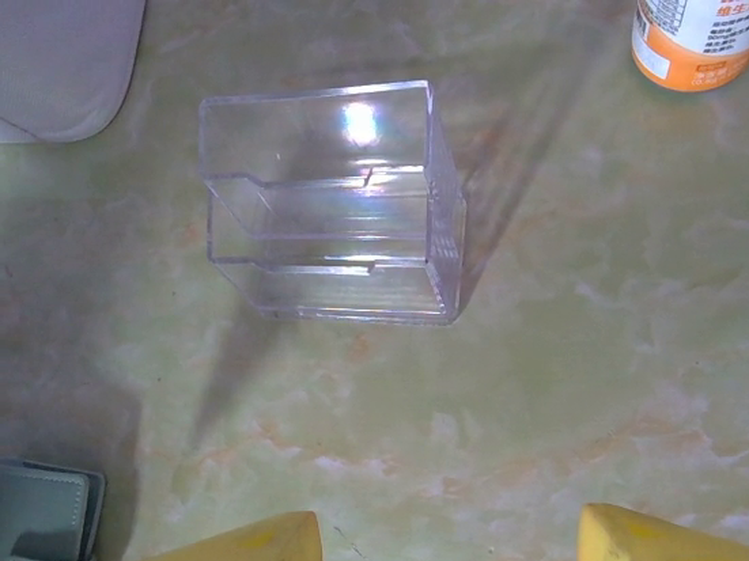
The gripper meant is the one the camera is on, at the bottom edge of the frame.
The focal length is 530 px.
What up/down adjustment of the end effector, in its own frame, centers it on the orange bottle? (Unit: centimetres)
Just 8.5 centimeters up.
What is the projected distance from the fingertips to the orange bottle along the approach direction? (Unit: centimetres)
Around 15.8 centimeters forward.
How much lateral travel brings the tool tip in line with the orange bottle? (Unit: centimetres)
9.6 centimeters right or so.
